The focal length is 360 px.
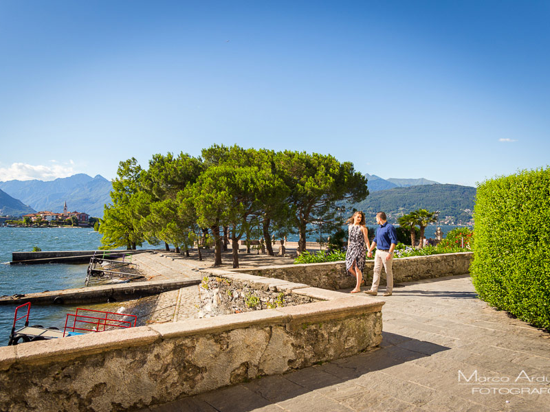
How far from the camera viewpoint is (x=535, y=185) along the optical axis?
437 cm

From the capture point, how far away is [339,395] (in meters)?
2.87

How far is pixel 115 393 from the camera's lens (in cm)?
263

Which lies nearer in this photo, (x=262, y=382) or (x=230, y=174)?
(x=262, y=382)

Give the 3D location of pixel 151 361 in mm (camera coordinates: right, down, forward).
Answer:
(-938, 1183, 2751)

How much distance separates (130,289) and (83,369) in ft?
59.5

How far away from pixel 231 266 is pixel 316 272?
18.0 meters

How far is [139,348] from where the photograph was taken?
8.89 ft

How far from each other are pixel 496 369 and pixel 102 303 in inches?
764

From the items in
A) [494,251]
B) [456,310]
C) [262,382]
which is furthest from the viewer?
[456,310]

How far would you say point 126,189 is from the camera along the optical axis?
4053cm

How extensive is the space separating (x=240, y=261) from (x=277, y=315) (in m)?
23.8

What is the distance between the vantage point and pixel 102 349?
2.58 m

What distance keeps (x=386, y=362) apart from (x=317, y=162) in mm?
25932

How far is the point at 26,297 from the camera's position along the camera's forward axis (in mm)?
18628

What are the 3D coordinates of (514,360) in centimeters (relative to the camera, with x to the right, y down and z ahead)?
(239, 154, 359)

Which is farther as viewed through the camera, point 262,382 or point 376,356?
point 376,356

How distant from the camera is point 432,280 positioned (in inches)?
370

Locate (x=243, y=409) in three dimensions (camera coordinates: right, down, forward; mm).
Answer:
(-238, 1516, 2687)

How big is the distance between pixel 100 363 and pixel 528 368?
3.74 m

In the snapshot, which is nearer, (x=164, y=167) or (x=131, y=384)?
(x=131, y=384)

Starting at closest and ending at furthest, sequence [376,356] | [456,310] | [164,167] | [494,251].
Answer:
[376,356], [494,251], [456,310], [164,167]

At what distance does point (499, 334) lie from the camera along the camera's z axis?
449cm
